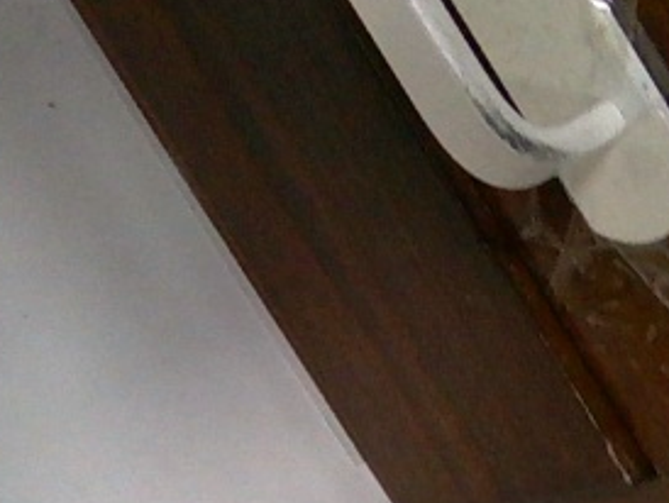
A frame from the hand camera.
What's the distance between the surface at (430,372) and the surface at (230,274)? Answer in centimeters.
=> 8.9 centimeters
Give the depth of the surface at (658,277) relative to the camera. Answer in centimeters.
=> 19.9 centimeters
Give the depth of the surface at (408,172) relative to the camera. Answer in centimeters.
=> 23.6 centimeters
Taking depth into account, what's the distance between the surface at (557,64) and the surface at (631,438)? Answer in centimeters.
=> 9.0 centimeters
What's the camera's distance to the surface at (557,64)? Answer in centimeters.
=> 19.0 centimeters
